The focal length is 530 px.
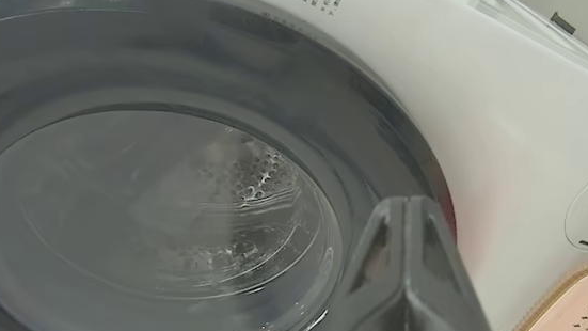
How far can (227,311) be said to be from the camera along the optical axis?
575mm

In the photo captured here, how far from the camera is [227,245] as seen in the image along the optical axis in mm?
541

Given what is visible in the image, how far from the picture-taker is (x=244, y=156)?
478 millimetres

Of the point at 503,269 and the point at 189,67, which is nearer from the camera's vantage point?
the point at 189,67

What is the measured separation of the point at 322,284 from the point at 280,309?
6.9cm

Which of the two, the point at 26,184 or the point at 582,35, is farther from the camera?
the point at 582,35

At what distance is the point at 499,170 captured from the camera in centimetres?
45.1

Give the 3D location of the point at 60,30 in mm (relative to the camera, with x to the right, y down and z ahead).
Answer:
(-141, -83, 377)

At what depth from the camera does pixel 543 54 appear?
40.2cm

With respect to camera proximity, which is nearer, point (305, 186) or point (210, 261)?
point (305, 186)

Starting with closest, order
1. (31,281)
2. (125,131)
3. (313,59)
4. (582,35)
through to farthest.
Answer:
(313,59) → (125,131) → (31,281) → (582,35)

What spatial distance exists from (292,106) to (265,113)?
0.074 feet

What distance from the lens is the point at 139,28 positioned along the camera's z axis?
14.85 inches

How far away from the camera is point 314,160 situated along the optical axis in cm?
43.8

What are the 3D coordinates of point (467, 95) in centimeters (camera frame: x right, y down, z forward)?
(14.0, -5.8, 41.8)

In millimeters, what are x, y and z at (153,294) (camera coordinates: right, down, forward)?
(-137, 130, 569)

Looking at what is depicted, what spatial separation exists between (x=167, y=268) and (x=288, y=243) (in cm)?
12.3

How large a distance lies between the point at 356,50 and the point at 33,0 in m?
0.203

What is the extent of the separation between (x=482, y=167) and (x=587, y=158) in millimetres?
104

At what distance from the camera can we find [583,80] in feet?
1.350

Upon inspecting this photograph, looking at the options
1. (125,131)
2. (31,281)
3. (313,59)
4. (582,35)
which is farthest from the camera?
(582,35)

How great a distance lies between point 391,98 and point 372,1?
7.0cm

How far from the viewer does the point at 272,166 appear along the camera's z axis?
0.476 meters
